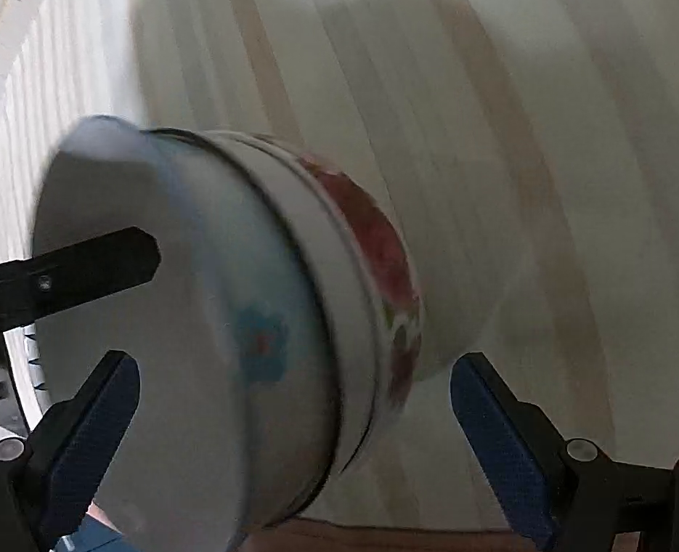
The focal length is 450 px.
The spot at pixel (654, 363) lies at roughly 11.3 cm from the camera.
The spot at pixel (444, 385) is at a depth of 15.7 cm.
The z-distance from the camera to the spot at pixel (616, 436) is 12.2 cm.
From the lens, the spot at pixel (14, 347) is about 51.5 cm away.
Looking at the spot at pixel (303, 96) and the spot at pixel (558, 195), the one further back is the spot at pixel (303, 96).
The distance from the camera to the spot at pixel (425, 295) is 15.5 cm.
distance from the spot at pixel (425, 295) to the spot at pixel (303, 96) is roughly 9.1 cm
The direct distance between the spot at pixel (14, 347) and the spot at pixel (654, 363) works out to 69.4 cm.
